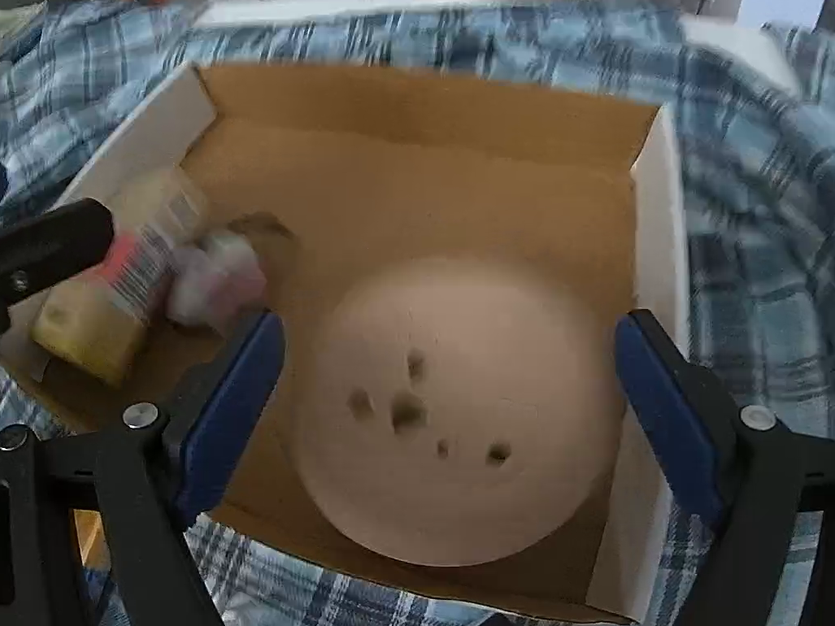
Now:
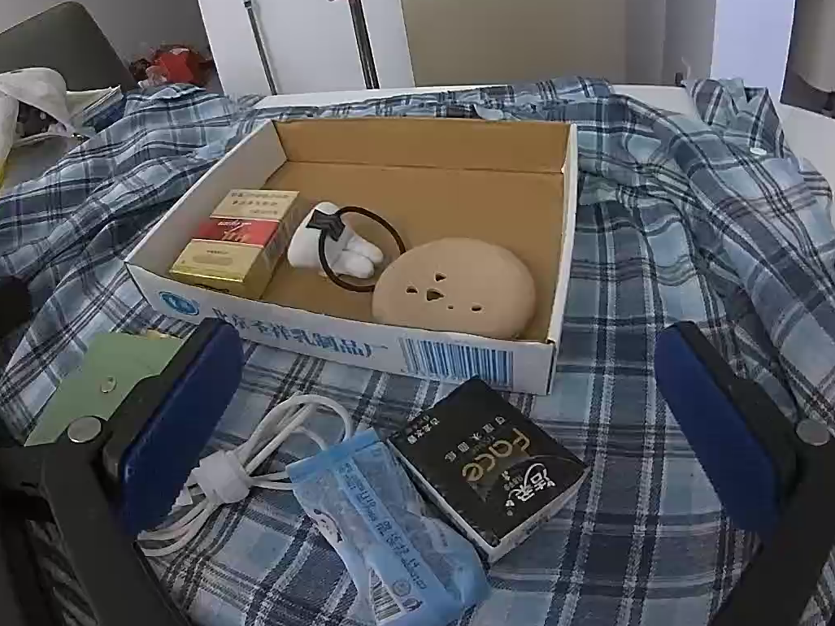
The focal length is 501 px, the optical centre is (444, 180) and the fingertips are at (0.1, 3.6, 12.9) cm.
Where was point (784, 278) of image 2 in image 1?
out of view
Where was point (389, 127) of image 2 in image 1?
[362, 76]
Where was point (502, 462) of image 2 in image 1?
out of view
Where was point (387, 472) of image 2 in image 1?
out of view
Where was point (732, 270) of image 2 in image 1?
out of view
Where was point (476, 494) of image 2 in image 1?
out of view
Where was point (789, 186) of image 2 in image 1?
out of view
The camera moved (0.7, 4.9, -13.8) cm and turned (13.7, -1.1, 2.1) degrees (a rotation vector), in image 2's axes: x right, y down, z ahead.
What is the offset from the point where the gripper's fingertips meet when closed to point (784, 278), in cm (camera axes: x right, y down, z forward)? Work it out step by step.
Same point in image 1: out of view, so can't triangulate
Depth by eye ≈ 19.4 cm
Right of the camera ≈ 16.1 cm
Down from the camera ≈ 4.6 cm
From the fingertips = (right, down, depth) − fingertips = (16.1, 4.6, 19.4) − (0.1, 3.6, 12.9) = (16.0, 1.0, 6.5) cm
Between the fingers? no
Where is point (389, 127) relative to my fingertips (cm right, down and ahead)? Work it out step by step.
Same point in image 1: (362, 76)
Lens distortion: small
Without the rotation = (362, 76) rotated by (-13.7, 1.1, -2.1) degrees = (372, 200)
Parallax in y = 200 − 127 = 73 px
Pixels from centre = 200 − 180 = 20 px
Depth = (focal length × move down − pixels from centre × move ahead) ÷ parallax = (501 × 4.9 − 20 × (-13.8)) ÷ 73 = (2454.9 − (-276)) ÷ 73 = 2730.9 ÷ 73 = 37.4 cm
Right of the camera = (x − centre x) × depth ÷ focal length = (389 − 444) × 37.4 ÷ 501 = -4.1 cm
Down from the camera = (y − centre y) × depth ÷ focal length = (127 − 180) × 37.4 ÷ 501 = -4.0 cm
From the fingertips = (right, down, depth) − fingertips = (-4.1, -4.0, 37.4) − (0.1, 3.6, 12.9) = (-4.2, -7.6, 24.5) cm
Between the fingers? no
